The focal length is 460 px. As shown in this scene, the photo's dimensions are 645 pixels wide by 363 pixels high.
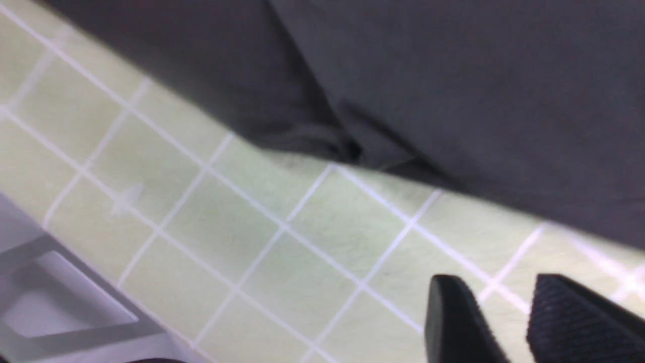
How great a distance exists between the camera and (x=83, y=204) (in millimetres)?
231

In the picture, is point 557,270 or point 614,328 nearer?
point 614,328

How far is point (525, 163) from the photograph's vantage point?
0.21m

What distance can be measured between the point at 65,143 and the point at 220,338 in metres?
0.12

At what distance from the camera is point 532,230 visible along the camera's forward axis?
0.21 m

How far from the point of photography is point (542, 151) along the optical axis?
209mm

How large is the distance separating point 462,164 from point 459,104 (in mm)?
28

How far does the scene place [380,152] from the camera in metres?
0.21

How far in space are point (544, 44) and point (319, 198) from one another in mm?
126

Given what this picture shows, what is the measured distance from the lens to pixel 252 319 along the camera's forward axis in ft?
0.75

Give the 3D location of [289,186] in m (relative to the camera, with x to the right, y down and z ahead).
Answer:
(-0.021, -0.001, 0.222)

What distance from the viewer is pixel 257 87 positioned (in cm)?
21.9

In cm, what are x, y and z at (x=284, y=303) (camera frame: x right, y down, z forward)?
(-2.3, 5.7, 22.7)

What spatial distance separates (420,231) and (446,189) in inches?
0.93

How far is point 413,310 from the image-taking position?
22.2 cm

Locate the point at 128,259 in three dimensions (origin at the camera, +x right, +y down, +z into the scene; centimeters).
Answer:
(-10.2, 3.5, 23.2)

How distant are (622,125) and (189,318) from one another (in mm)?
226

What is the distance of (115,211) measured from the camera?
0.23m

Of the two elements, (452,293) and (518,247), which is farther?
(518,247)

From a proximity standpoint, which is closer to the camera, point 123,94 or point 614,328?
point 614,328

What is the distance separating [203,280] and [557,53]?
7.88 inches
